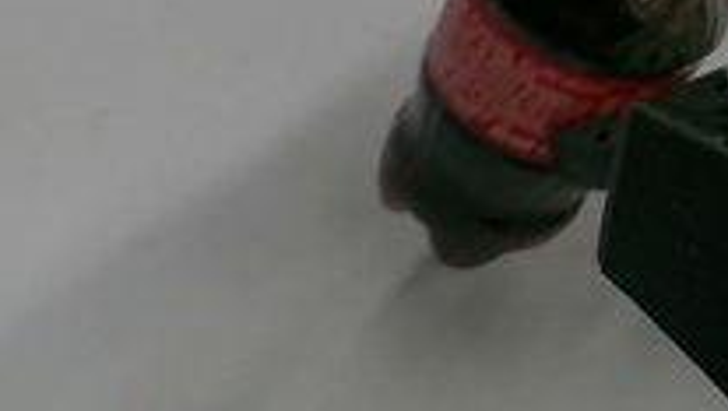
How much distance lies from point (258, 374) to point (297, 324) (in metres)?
0.024

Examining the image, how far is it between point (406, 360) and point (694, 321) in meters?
0.201

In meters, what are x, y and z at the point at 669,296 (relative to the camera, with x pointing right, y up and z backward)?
(0.034, -0.010, -0.094)

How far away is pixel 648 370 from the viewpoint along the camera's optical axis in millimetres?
311

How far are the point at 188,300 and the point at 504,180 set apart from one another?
0.125m

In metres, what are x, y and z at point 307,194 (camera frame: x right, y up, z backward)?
(-0.024, 0.005, -0.317)

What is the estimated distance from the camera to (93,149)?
30.4 cm

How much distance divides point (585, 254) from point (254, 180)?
139 mm

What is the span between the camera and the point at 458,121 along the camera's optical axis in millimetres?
209

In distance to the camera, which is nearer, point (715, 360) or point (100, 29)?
point (715, 360)

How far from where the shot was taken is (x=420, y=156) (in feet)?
0.748

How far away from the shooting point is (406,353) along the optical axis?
0.944 feet

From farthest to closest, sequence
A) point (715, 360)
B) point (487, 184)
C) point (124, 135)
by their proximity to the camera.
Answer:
point (124, 135), point (487, 184), point (715, 360)

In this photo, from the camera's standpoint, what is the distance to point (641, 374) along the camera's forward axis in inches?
12.20

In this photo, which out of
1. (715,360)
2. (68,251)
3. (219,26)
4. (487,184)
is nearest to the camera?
(715,360)

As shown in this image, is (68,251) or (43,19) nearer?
(68,251)

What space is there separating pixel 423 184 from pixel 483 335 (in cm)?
9.2

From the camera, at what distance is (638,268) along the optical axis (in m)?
0.098

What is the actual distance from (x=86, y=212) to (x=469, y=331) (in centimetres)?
15.2

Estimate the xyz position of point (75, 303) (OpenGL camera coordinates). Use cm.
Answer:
(-10.3, -3.6, -26.4)

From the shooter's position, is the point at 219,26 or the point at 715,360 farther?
the point at 219,26

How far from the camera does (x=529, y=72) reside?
0.625 feet

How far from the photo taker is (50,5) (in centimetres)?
34.6
